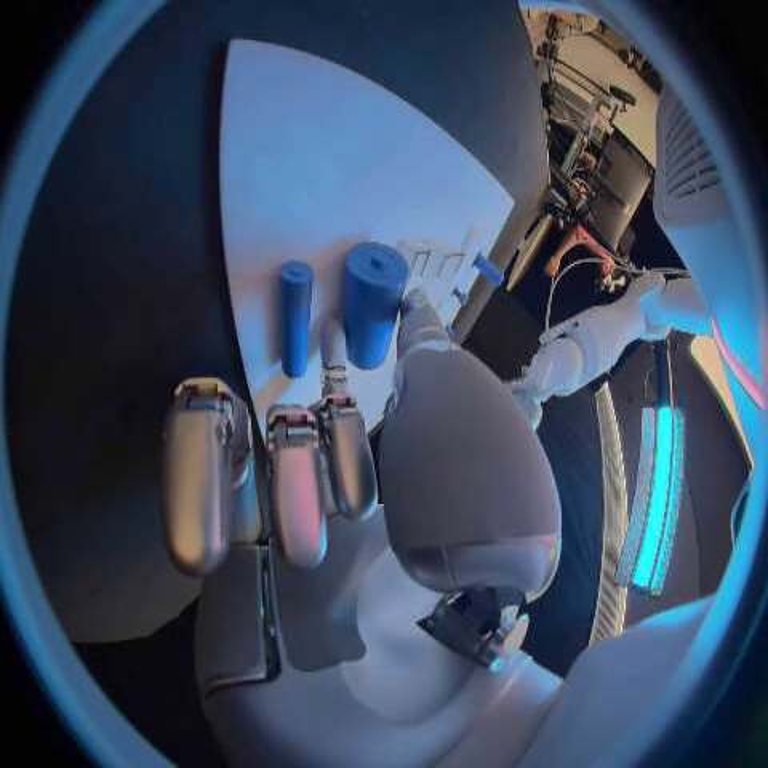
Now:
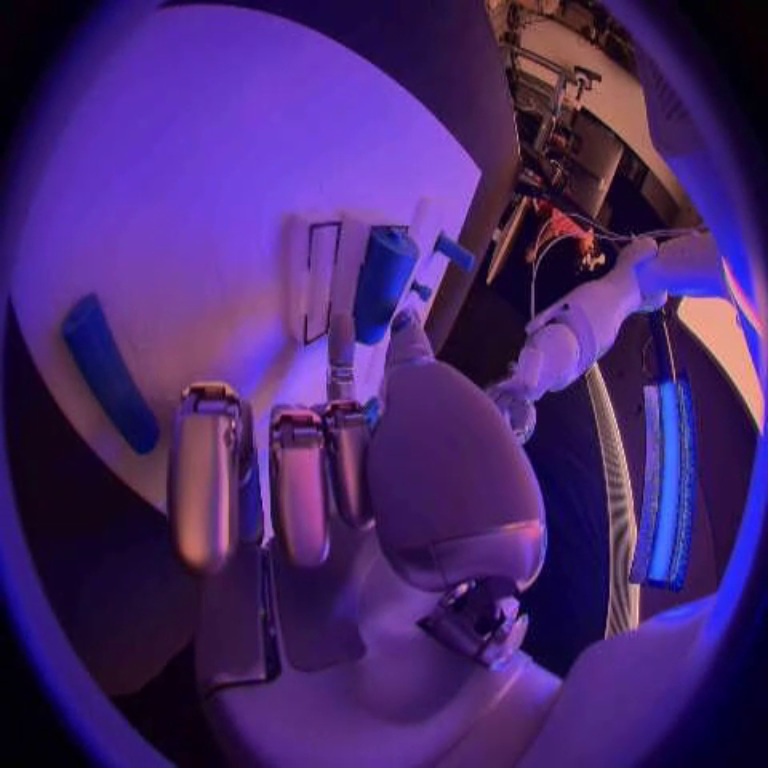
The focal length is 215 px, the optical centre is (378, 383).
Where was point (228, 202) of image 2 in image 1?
[375, 231]
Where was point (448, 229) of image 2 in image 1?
[483, 249]
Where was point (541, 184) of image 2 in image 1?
[566, 208]
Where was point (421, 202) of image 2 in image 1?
[469, 233]
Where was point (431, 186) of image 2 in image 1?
[477, 221]
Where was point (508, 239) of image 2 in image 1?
[530, 250]
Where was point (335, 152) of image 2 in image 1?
[430, 206]
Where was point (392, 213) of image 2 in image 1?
[451, 243]
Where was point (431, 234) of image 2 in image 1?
[471, 255]
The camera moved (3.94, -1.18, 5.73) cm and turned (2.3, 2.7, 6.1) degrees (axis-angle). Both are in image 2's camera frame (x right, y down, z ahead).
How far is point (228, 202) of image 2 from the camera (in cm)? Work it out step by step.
Match in image 1: (375, 231)
Lens distortion: too large to triangulate
Estimated depth ≈ 5.5 cm
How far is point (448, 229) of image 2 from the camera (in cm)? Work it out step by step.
Match in image 1: (483, 249)
Lens distortion: too large to triangulate
Estimated depth ≈ 22.1 cm
